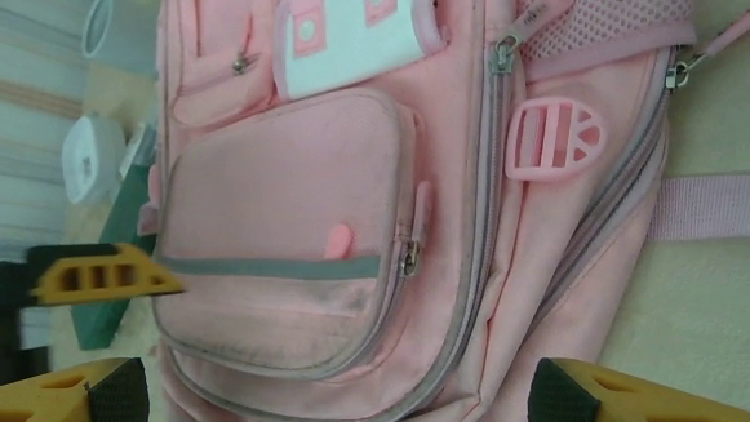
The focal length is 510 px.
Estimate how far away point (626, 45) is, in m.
0.194
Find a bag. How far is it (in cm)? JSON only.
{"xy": [404, 185], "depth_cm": 22.6}
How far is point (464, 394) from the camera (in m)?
0.207
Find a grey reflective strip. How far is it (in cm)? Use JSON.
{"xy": [364, 266], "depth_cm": 22.5}
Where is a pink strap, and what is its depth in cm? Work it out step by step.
Pixel: (700, 207)
Opposite edges: (697, 177), (701, 239)
Apparent span = √((701 − 697)² + (239 − 177)²) = 62 px
Real span ≈ 2.4 cm
Depth = focal length × real span ÷ apparent span = 510 × 2.4 ÷ 62 = 19.7 cm
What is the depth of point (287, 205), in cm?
27.2
